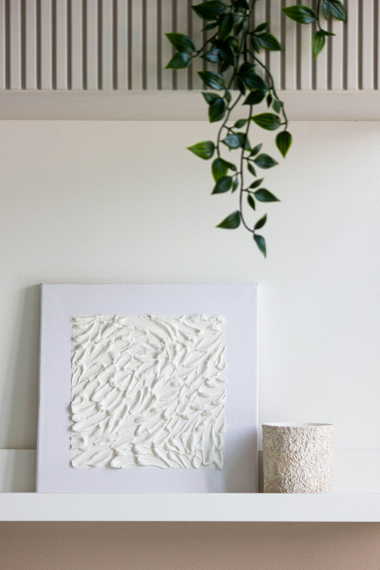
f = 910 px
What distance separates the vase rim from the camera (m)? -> 1.27
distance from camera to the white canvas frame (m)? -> 1.30
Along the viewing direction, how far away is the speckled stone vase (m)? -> 1.19
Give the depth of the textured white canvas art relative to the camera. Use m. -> 1.28
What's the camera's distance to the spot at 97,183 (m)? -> 1.34
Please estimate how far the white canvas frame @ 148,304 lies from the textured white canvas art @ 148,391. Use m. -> 0.12
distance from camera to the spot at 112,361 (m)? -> 1.29
